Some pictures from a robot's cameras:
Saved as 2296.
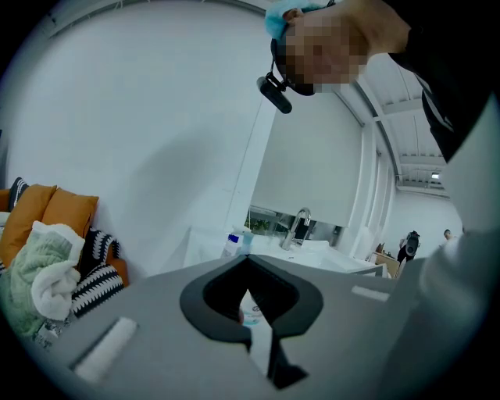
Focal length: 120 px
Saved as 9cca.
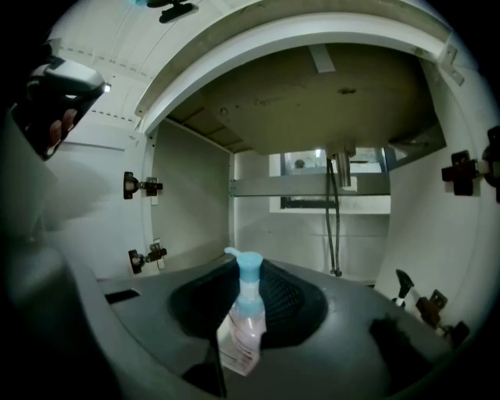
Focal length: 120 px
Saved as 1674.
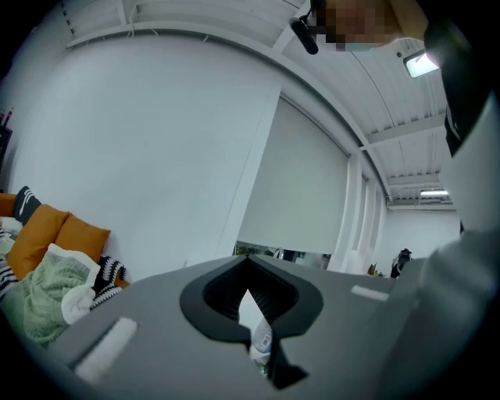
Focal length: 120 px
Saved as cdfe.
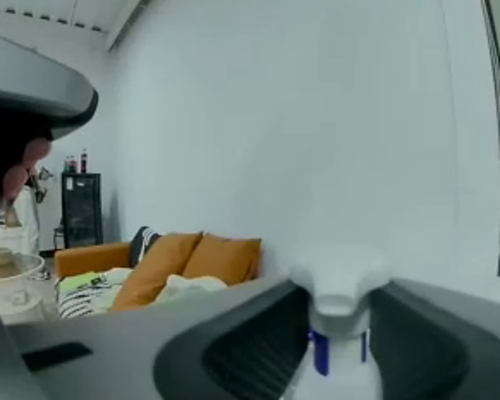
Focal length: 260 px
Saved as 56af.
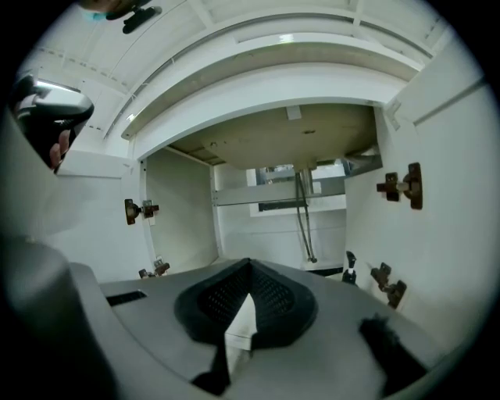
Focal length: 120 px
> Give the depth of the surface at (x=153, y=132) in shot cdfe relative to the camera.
182.8 centimetres
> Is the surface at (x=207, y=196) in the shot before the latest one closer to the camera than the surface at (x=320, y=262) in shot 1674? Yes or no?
yes
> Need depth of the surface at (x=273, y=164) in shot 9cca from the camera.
58.0 centimetres
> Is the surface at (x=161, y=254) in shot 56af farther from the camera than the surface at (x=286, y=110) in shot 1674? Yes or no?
no
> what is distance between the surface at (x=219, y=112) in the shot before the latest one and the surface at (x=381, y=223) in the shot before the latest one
84.3 centimetres
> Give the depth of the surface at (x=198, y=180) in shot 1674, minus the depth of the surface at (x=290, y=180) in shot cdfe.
-20.1 centimetres
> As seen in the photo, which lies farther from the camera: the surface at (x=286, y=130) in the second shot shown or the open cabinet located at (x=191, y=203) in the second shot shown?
the open cabinet located at (x=191, y=203) in the second shot shown
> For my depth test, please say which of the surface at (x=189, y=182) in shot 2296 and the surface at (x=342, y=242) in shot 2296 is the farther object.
the surface at (x=342, y=242) in shot 2296
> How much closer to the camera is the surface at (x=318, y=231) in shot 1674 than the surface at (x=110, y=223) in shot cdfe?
208.4 centimetres
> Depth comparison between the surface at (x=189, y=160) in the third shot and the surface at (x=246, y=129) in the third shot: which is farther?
the surface at (x=246, y=129) in the third shot
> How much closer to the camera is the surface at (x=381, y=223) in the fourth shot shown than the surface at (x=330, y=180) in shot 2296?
41.6 centimetres
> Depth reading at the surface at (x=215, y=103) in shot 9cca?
16.5 centimetres
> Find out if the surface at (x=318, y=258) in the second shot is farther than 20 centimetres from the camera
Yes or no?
yes
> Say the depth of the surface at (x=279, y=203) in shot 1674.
100.3 centimetres
